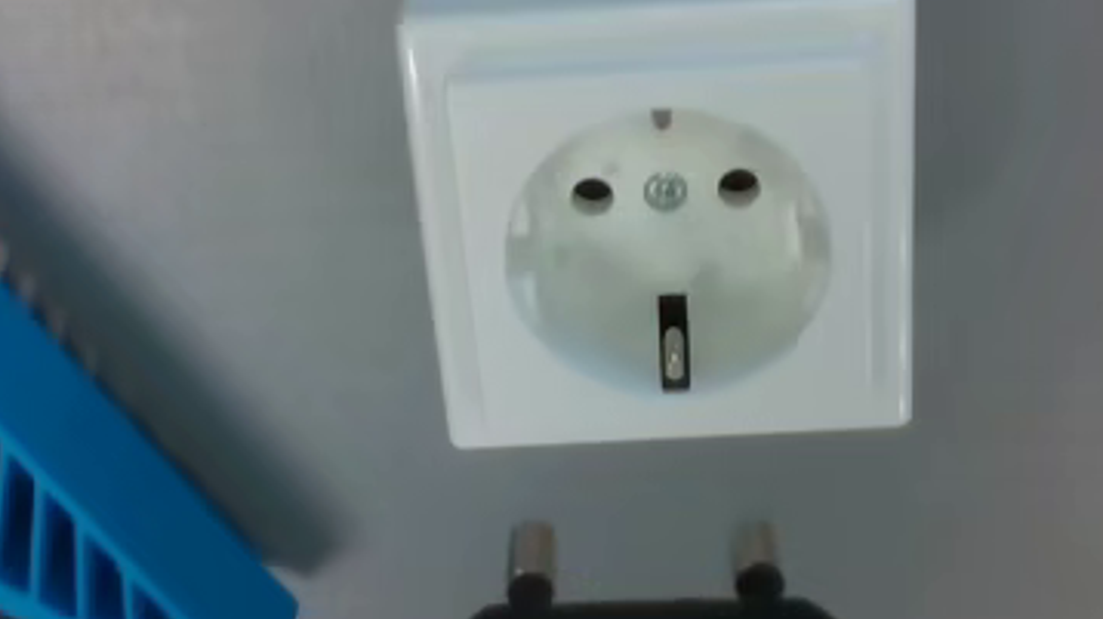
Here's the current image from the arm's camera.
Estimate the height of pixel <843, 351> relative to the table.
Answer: 0.048 meters.
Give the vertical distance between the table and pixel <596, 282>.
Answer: 0.038 meters.
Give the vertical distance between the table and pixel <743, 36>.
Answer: 0.047 meters.
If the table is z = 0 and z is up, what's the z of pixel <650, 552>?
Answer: 0.000 meters.
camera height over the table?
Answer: 0.252 meters.
